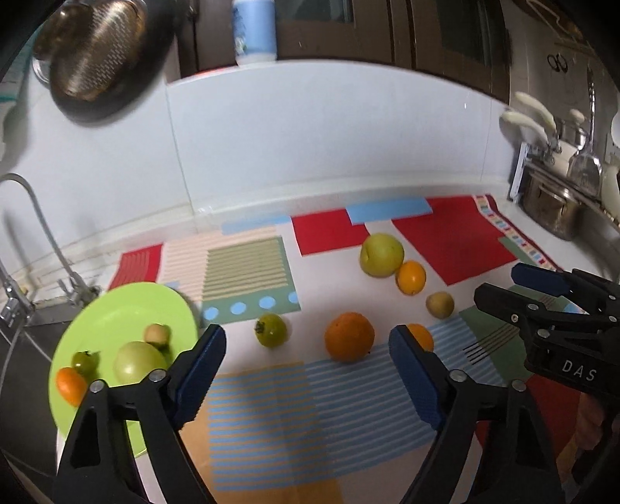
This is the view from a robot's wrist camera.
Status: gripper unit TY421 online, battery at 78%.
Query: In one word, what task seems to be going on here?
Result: Sorting
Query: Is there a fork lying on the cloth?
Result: Yes, a fork is lying on the right side of the cloth.
Query: How far is the lime green plate at <116, 310> located from the large green apple at <382, 255>?
Result: That's roughly 32.7 cm.
Query: Estimate the distance from the camera to the lime green plate at <116, 310>.
Result: 22.6 cm from the camera.
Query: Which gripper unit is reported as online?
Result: The gripper unit reported as online is TY421.
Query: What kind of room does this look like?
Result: It looks like a kitchen, with a faucet and cookware around a counter.
Query: Tell me which of the small tan fruit at <157, 334> and the large green apple at <382, 255> sits nearer to the lens.
Result: That's the small tan fruit.
Query: Give the depth of the spot at pixel <329, 380> relative to the camera.
Result: Roughly 17.7 cm from the viewpoint.
